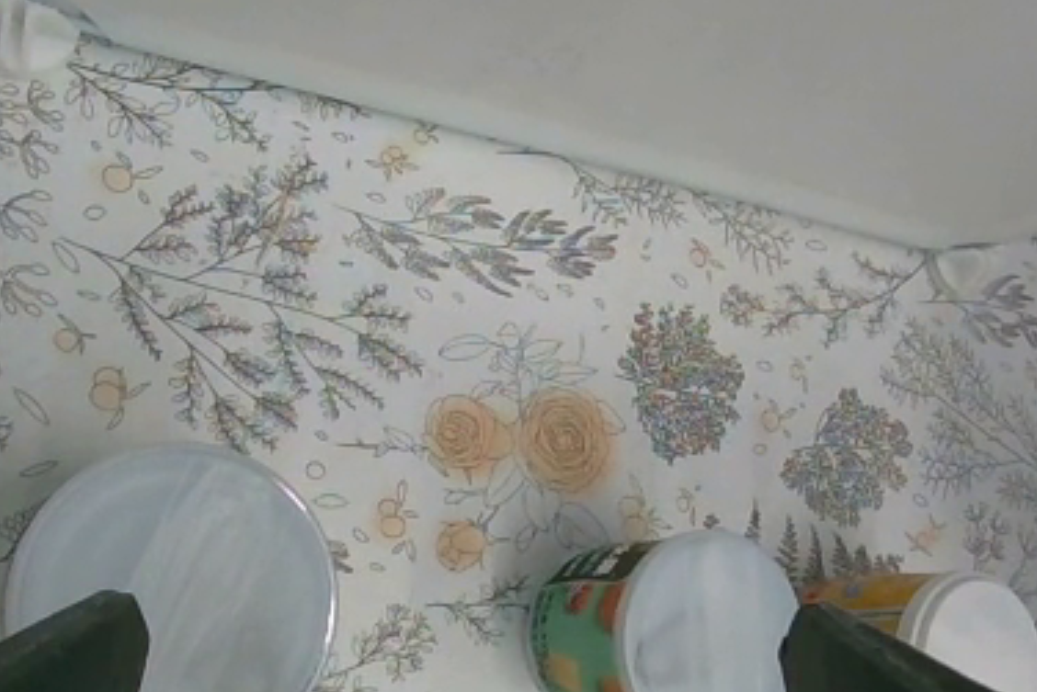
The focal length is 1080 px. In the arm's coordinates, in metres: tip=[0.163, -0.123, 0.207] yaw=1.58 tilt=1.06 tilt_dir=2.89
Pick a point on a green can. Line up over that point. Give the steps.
Green can: pixel (652, 635)
Where the gripper would land: (250, 627)
Offset right in the image ≈ 0.126 m
Offset up in the image ≈ -0.001 m
Image right, in the arm's axes = (cos(yaw), sin(yaw)) = (cos(1.58), sin(1.58)) = (-0.009, 1.000)
Image up, in the arm's axes = (-sin(yaw), cos(yaw)) = (-1.000, -0.009)
Move = offset right * image right + offset up * image up = 0.126 * (-0.009, 1.000) + (-0.001) * (-1.000, -0.009) = (0.000, 0.126) m
Target = tip + move = (0.163, -0.123) + (0.000, 0.126) = (0.163, 0.003) m
Distance to move = sqrt(0.000^2 + 0.126^2) = 0.126 m
Lined up to begin with (within 0.02 m)? 0.126 >= 0.02, so no
